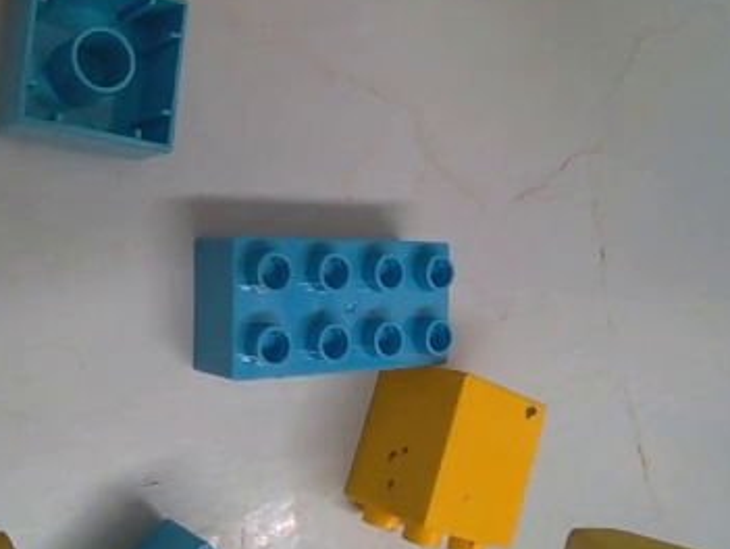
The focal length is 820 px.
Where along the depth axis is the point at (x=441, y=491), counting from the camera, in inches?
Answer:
About 7.8 inches.
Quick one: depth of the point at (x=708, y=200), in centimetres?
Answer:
About 32.2 centimetres.
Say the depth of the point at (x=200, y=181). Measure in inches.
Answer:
About 7.5 inches.
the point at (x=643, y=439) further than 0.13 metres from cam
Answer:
Yes.
